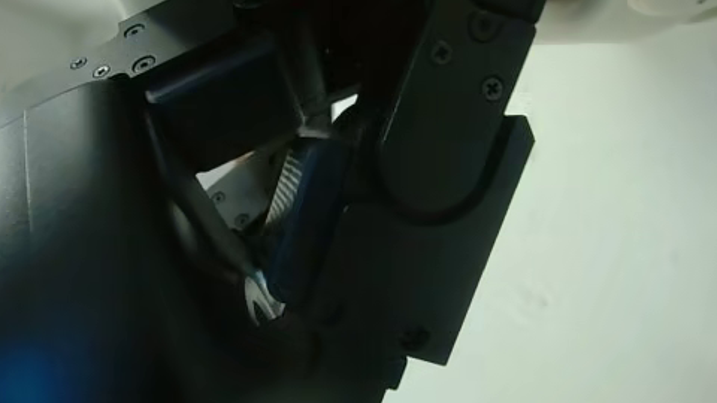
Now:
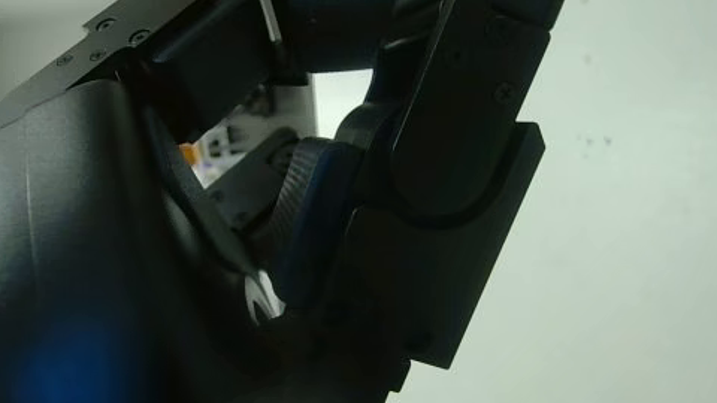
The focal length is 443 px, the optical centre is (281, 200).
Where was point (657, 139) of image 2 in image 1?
[521, 347]
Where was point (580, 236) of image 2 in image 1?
out of view
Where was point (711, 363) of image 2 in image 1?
out of view
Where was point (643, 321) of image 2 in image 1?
out of view
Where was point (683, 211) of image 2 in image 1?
out of view
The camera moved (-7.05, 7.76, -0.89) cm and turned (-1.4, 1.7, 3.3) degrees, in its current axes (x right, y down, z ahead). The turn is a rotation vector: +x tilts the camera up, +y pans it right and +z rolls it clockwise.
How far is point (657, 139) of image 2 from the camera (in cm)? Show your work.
Match in image 1: (521, 347)
Lens distortion: small
With the camera's turn undone = (521, 347) rotated by (1.4, -1.7, -3.3) degrees = (510, 320)
Parallax in y = 320 - 139 = 181 px
Pixels from centre = 320 - 200 = 120 px
Depth = (focal length * move down - pixels from centre * move ahead) / parallax = (443 * 7.76 - 120 * (-0.89)) / 181 = (3437.68 - (-106.8)) / 181 = 3544.48 / 181 = 19.6 cm
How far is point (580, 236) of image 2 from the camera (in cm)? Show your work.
Match in image 1: out of view, so can't triangulate
Depth by eye ~ 24.4 cm
